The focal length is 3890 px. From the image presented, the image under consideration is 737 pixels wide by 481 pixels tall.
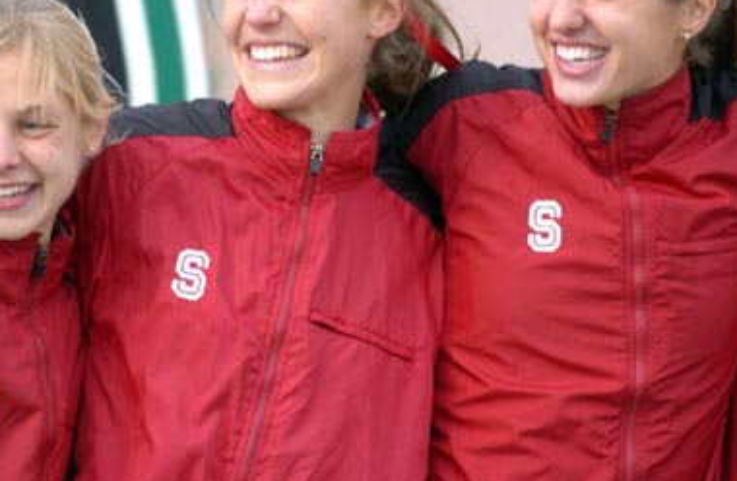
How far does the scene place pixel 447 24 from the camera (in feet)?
20.9

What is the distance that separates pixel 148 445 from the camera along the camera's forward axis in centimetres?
561

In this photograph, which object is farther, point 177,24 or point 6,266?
point 177,24

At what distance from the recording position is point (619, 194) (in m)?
5.80

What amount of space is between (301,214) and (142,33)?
7.27 ft

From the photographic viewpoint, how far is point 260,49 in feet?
19.5

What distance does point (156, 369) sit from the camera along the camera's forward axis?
18.6 ft

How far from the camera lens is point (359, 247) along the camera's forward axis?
5879 mm

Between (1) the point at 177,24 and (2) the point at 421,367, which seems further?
(1) the point at 177,24

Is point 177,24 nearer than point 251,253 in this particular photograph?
No

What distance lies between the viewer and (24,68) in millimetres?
5706

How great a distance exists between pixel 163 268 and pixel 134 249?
0.08 m

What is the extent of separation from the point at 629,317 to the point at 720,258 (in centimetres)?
19

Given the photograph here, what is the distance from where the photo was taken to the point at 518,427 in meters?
5.75

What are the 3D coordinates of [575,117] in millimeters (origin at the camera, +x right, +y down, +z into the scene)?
(314, -187, 5906)

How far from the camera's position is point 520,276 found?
5826 millimetres

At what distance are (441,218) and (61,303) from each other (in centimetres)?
69

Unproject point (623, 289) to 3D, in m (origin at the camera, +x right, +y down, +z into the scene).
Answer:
(0.38, 0.07, 5.73)

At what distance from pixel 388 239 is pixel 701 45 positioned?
2.07ft

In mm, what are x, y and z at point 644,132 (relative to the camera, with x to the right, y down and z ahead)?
(416, -162, 5852)

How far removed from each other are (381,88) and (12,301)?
92 centimetres
